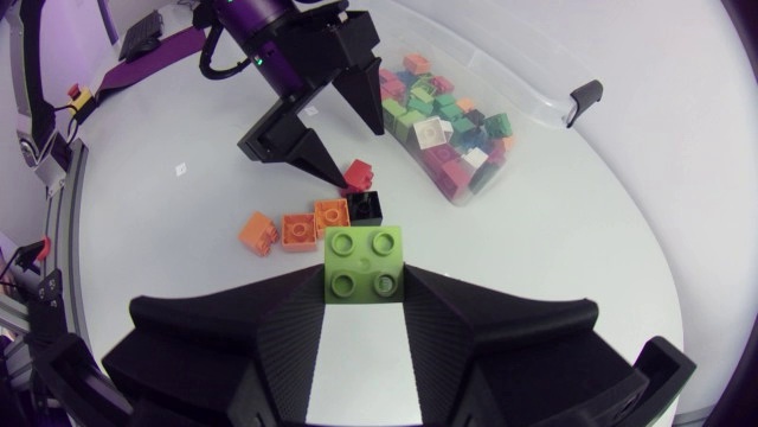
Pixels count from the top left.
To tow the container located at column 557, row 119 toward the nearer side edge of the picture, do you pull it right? yes
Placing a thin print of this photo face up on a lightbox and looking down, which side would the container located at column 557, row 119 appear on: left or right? right
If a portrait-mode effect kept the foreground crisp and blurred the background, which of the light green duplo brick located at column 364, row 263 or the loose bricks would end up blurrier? the loose bricks
